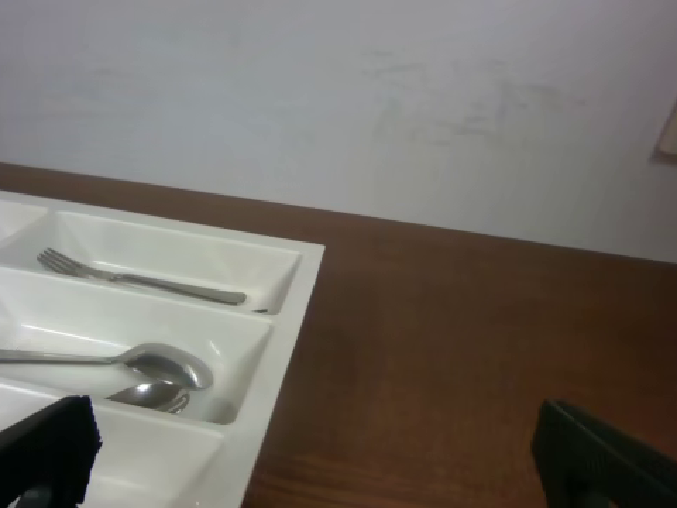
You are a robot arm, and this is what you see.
The large spoons at (169,363) is how far from the camera in inches? No need to be exact. 13 inches.
distance from point (287,404) to the large spoons at (169,363) in inches? No need to be exact. 4 inches.
Compute the depth of point (514,312) in camera coordinates. In inches, please. No need to be exact. 19 inches.
hey which is further back, point (411,445) or point (68,178) Point (68,178).
Compare the depth of point (65,61) and point (287,404). Which is farther? Point (65,61).
